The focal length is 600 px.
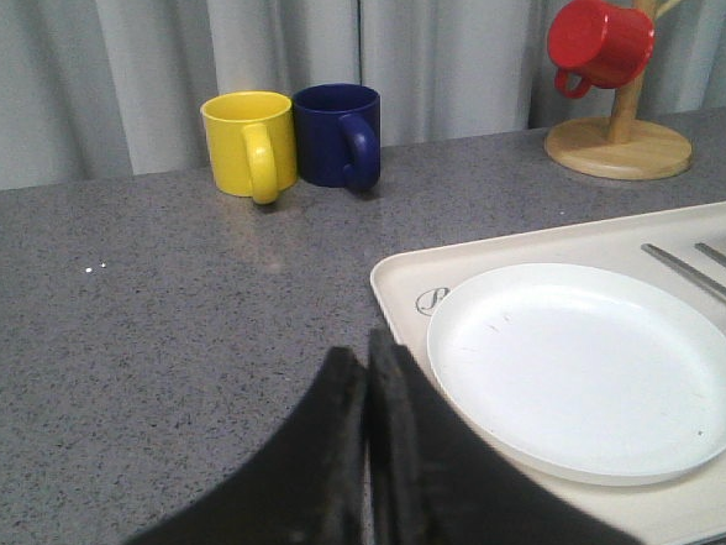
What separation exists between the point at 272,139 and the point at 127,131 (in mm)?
175

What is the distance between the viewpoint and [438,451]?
80 mm

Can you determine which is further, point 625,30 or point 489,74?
point 489,74

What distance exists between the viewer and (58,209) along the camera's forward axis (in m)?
0.596

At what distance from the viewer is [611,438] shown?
340 mm

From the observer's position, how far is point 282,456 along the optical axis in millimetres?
79

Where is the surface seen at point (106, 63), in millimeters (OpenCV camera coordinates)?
(-257, -209, 604)

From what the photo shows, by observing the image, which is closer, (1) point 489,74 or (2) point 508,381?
(2) point 508,381

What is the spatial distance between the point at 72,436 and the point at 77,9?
0.434 m

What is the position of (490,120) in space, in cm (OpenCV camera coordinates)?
(15.0, -17.8, 70.3)

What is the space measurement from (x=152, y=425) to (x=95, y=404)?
0.044 metres

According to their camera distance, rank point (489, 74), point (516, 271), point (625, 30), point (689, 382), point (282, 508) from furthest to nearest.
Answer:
1. point (489, 74)
2. point (625, 30)
3. point (516, 271)
4. point (689, 382)
5. point (282, 508)

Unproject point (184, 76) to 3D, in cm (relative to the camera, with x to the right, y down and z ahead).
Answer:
(-18.8, -20.7, 63.3)

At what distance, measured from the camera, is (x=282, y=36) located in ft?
2.077

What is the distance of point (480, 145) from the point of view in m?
0.689

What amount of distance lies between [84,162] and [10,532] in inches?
17.92

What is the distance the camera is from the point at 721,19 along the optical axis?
0.694 metres

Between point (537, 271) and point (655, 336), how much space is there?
0.292ft

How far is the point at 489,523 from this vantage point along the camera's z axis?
0.064 metres

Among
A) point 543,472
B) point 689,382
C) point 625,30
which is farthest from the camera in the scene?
point 625,30

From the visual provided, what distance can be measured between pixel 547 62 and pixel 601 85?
5.23 inches

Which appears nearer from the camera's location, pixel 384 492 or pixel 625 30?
pixel 384 492

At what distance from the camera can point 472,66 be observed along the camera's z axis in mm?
663
